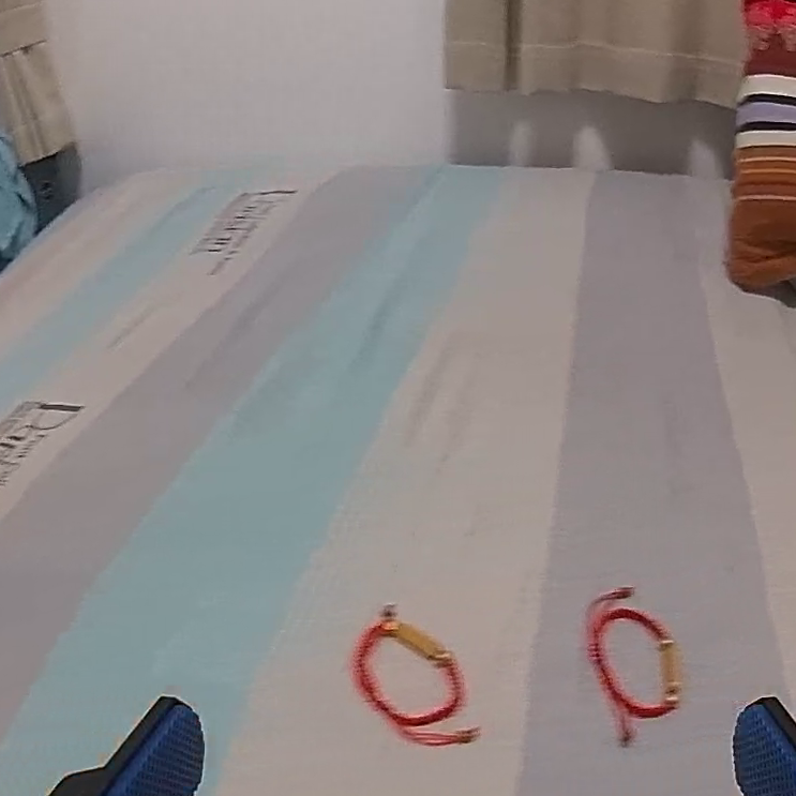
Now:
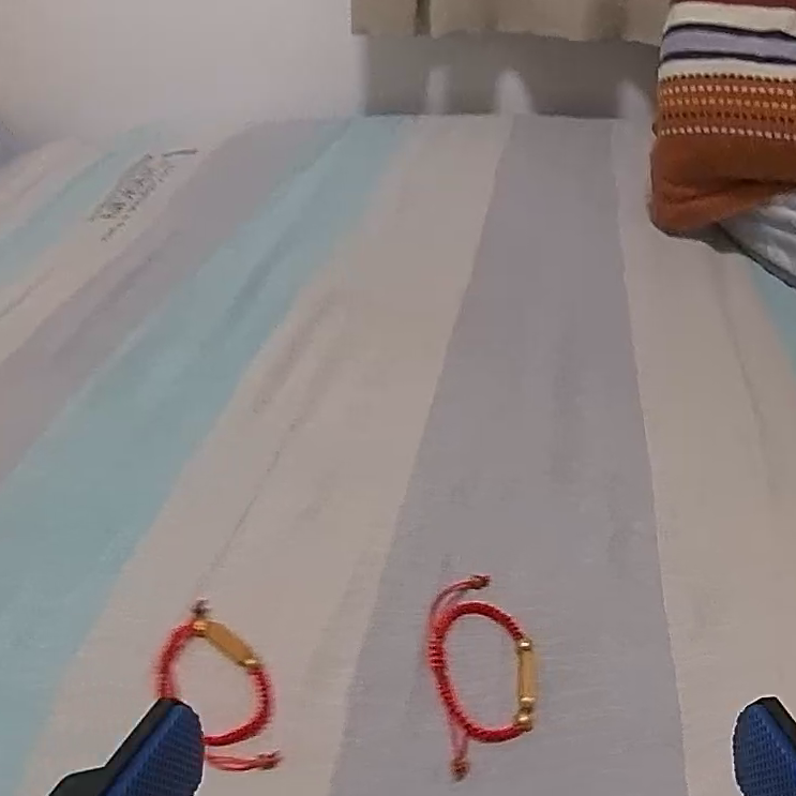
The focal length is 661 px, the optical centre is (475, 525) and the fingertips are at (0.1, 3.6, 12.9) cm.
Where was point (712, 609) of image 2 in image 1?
out of view
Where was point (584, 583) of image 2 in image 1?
[707, 594]
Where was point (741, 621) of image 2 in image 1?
out of view
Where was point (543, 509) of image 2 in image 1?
[669, 533]
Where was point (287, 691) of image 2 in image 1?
[476, 680]
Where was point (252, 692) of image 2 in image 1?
[444, 681]
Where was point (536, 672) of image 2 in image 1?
[677, 663]
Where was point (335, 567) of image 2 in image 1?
[503, 579]
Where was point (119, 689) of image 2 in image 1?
[317, 682]
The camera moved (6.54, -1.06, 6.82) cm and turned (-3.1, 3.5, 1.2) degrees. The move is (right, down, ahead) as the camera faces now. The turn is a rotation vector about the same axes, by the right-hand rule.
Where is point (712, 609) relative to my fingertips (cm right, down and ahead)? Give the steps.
In image 1: out of view, so can't triangulate
Estimated depth ≈ 32.4 cm
Right of the camera ≈ 12.3 cm
Down from the camera ≈ 4.3 cm
Offset = (right, down, depth) - fingertips = (12.3, 4.3, 32.4) - (0.1, 3.6, 12.9) = (12.2, 0.7, 19.5) cm
Between the fingers? no
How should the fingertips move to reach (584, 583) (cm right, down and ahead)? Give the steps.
In image 1: (707, 594)
Lens distortion: too large to triangulate
Estimated depth ≈ 33.6 cm
Right of the camera = (x - centre x) * depth / focal length = (584 - 475) * 33.6 / 661 = 5.5 cm
Down from the camera = (y - centre y) * depth / focal length = (583 - 525) * 33.6 / 661 = 2.9 cm
Offset = (right, down, depth) - fingertips = (5.5, 2.9, 33.6) - (0.1, 3.6, 12.9) = (5.4, -0.7, 20.7) cm
Between the fingers? no
